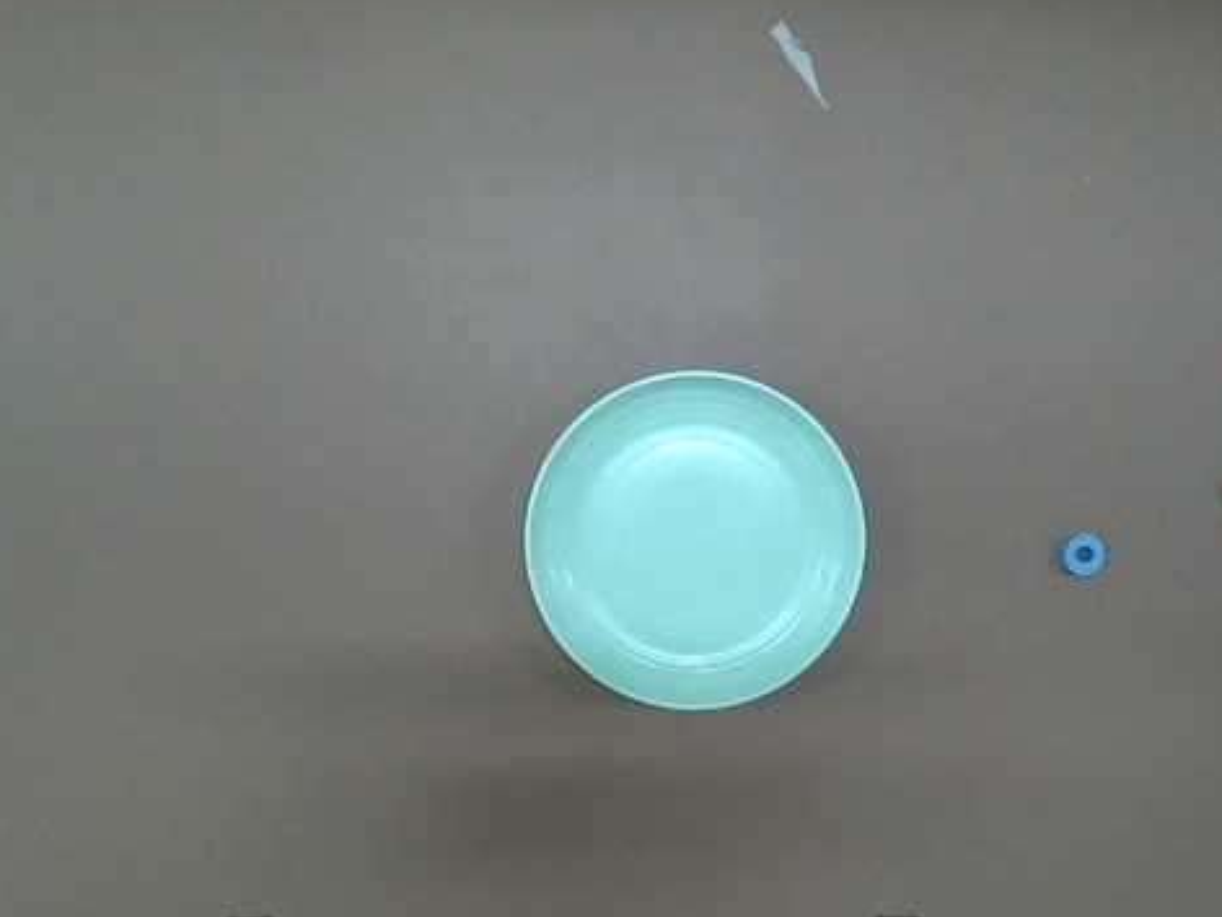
Can the hand, opened 0.098 m, get around the round pale mint-green shallow plate located at (695, 521)?
Answer:
no
